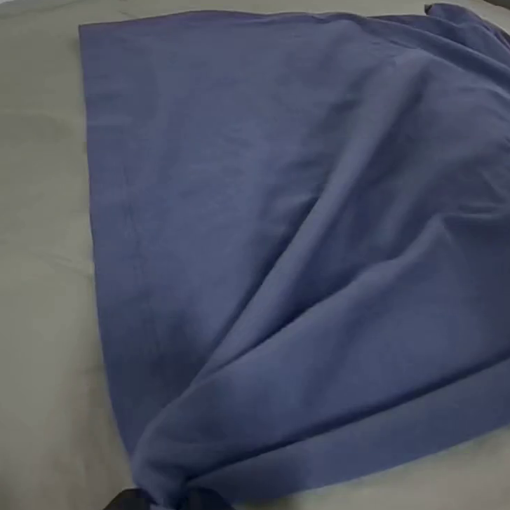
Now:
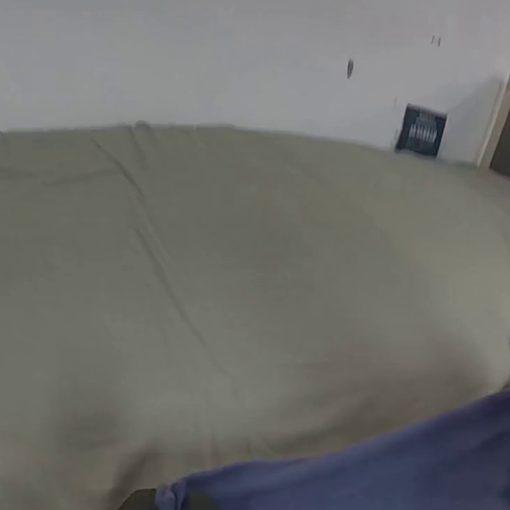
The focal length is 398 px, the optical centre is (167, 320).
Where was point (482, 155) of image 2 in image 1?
out of view
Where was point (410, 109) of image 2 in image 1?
out of view
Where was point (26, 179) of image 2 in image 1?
[18, 15]
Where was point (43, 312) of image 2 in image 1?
[36, 54]
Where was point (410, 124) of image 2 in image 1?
out of view
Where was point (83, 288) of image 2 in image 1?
[71, 39]
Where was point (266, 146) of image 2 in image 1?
out of view
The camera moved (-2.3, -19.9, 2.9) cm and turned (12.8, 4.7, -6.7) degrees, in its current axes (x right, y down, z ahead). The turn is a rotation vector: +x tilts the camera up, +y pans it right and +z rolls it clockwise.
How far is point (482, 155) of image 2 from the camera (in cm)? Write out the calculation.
In image 1: out of view, so can't triangulate
Depth ≈ 99.6 cm
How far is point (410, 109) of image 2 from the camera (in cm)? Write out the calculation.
In image 1: out of view, so can't triangulate
Depth ≈ 92.6 cm
